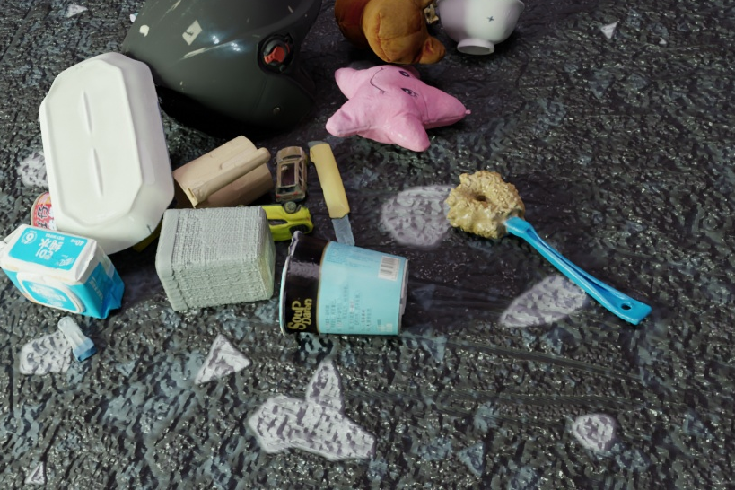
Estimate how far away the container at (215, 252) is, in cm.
91.8
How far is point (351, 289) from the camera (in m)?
0.789
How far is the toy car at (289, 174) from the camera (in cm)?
103.0
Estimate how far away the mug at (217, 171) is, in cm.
98.7
